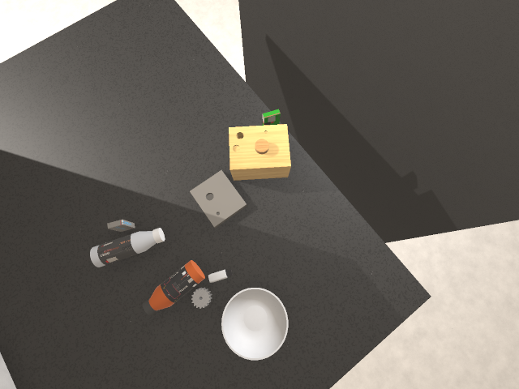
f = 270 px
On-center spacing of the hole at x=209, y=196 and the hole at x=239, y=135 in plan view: 0.137 m
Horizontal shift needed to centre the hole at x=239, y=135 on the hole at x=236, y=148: 0.030 m
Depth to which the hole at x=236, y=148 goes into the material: 0.004 m
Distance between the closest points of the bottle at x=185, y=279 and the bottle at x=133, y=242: 0.068 m
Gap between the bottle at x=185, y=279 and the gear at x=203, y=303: 0.006 m
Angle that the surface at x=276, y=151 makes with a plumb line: 90°
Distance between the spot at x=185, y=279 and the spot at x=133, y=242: 0.130 m
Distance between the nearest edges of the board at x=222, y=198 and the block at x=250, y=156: 0.009 m
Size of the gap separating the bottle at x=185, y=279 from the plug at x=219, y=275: 0.007 m
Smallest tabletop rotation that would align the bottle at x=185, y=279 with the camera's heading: 53°
